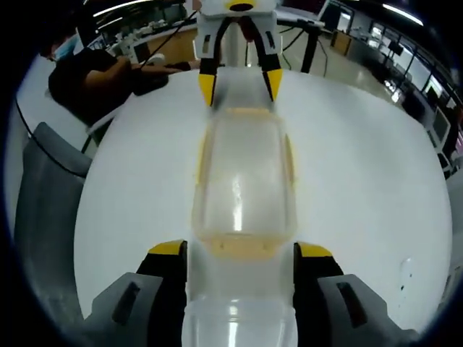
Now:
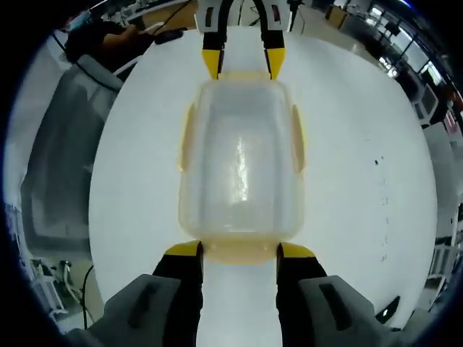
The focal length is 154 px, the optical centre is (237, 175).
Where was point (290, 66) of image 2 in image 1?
[327, 160]
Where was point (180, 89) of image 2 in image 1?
[147, 219]
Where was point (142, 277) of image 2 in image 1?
on the gripper
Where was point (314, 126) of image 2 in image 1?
hidden
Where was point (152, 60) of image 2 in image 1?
[122, 130]
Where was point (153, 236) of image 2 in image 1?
out of view
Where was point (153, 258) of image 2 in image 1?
out of view
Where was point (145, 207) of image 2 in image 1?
out of view
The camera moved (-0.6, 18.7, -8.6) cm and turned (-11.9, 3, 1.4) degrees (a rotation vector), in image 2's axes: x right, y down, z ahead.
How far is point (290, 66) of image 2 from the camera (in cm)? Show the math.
Same point in image 1: (327, 160)
Lens distortion: too large to triangulate
Depth by eye ≈ 26.8 cm
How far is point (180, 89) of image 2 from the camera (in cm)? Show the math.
Same point in image 1: (147, 219)
Lens distortion: too large to triangulate
Depth by eye ≈ 24.4 cm
